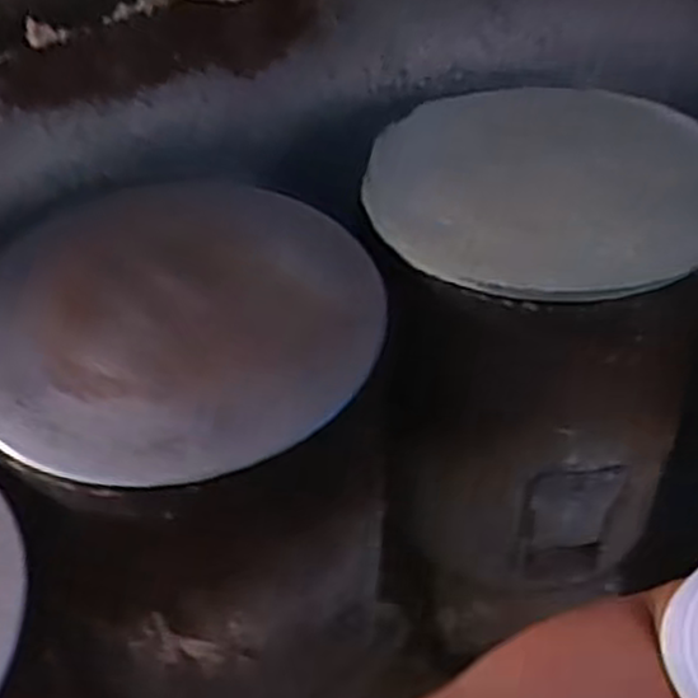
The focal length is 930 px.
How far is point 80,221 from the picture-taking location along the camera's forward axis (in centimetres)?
91.0

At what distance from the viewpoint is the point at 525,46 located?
1201mm

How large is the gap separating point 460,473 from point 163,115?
0.527 metres

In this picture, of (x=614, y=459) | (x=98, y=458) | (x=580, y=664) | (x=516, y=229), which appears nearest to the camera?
(x=580, y=664)

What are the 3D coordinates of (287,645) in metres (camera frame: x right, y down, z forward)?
(-0.064, 0.313, 0.972)

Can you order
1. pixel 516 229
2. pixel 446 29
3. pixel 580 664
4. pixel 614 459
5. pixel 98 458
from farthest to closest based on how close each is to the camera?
pixel 446 29
pixel 614 459
pixel 516 229
pixel 98 458
pixel 580 664

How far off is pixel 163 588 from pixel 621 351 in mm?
497

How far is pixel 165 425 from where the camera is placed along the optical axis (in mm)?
748

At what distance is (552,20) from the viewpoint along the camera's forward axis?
1187 mm

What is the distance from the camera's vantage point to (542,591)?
123.1 cm

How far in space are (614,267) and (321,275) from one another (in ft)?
0.907

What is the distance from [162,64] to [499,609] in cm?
79.9

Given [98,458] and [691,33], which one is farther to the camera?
[691,33]

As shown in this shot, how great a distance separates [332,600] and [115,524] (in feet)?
1.045

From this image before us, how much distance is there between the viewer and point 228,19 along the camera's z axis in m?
1.036

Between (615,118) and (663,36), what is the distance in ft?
0.727

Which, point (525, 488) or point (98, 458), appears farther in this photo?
point (525, 488)

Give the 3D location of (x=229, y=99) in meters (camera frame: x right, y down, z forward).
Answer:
(-0.140, -0.291, 1.109)

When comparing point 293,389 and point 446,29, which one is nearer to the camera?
point 293,389

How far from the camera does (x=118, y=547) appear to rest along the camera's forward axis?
775mm

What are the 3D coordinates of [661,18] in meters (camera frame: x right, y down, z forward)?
(0.396, -0.418, 1.205)

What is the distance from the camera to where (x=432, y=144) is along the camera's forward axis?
103.4 cm

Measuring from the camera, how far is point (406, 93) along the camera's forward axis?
3.939 ft
